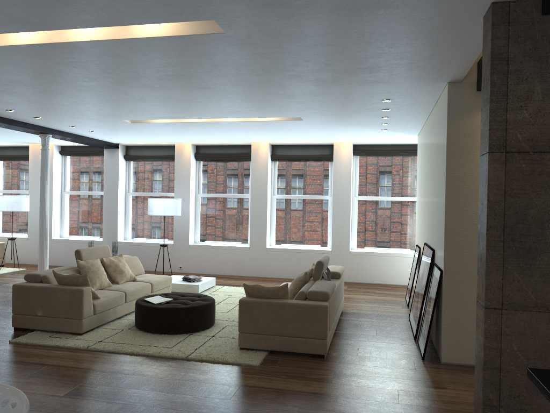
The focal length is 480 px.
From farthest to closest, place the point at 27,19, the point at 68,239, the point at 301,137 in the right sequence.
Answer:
the point at 68,239 > the point at 301,137 > the point at 27,19

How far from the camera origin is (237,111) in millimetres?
6919

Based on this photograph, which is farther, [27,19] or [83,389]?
[83,389]

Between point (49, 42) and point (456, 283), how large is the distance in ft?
14.9

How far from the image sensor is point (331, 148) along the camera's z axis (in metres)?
10.6

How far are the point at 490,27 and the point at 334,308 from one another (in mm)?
3851

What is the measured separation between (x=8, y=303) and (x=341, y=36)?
6.72m

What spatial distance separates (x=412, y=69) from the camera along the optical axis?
4.63 m

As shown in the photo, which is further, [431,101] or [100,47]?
[431,101]

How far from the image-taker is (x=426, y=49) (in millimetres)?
4032

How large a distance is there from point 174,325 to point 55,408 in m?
2.15

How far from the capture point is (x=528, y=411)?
303 cm

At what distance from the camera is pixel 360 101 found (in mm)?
6094

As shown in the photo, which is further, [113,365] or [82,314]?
[82,314]

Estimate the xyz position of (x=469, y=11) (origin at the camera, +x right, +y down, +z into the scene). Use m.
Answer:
(1.31, -1.32, 3.22)

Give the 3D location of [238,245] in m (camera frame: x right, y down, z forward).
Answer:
(-0.84, 0.90, 11.01)

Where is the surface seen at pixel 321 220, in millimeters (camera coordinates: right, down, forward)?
(1057, 320, 10709)

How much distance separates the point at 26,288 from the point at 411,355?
15.5 ft

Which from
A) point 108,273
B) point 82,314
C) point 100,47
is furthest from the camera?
point 108,273

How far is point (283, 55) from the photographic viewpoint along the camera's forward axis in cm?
427

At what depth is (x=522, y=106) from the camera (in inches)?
119

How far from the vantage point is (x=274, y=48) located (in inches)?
161

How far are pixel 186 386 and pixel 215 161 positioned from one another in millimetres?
7395
